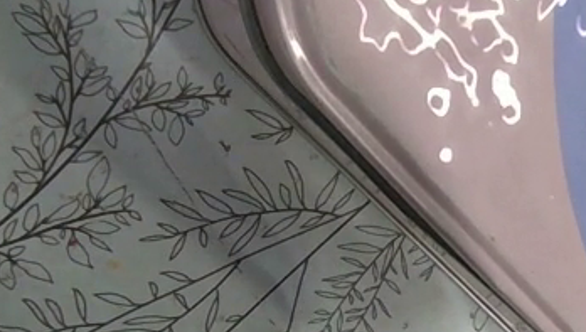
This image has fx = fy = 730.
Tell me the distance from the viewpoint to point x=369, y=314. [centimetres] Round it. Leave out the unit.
16
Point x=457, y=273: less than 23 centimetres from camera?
Yep
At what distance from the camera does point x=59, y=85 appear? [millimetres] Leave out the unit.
132
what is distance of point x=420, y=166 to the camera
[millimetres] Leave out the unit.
91
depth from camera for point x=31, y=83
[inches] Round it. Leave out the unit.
5
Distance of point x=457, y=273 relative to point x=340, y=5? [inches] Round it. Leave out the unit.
4
